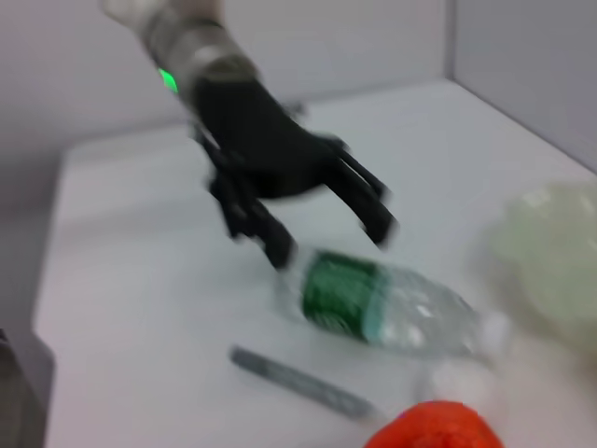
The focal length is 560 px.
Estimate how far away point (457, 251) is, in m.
0.537
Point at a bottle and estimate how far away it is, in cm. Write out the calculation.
Location: (366, 301)
Opposite edges: (278, 274), (506, 341)
Size in the image = √((506 - 278)² + (341 - 274)²) = 238 px
Real size ≈ 17.6 cm
Depth = focal length · real size / size in the image = 560 · 17.6 / 238 = 41.4 cm
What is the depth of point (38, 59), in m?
0.751
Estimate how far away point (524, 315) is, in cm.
46.0
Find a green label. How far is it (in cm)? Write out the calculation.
Location: (340, 284)
Opposite edges: (329, 330), (348, 257)
Size in the image = √((348 - 329)² + (330 - 257)²) = 75 px
Real size ≈ 5.8 cm
Depth = focal length · real size / size in the image = 560 · 5.8 / 75 = 43.3 cm
